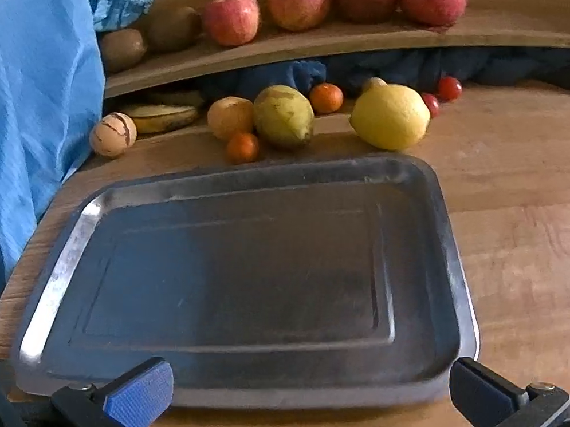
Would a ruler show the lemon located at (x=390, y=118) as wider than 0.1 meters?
no

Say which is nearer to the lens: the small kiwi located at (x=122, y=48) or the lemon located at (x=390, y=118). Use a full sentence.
Of the small kiwi located at (x=122, y=48) and the lemon located at (x=390, y=118), the camera is closer to the lemon.

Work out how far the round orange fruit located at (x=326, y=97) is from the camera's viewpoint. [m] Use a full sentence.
The round orange fruit located at (x=326, y=97) appears at a camera distance of 0.402 meters.

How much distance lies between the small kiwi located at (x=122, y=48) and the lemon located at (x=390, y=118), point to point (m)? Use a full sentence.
distance from the small kiwi located at (x=122, y=48) to the lemon located at (x=390, y=118) is roughly 0.315 meters

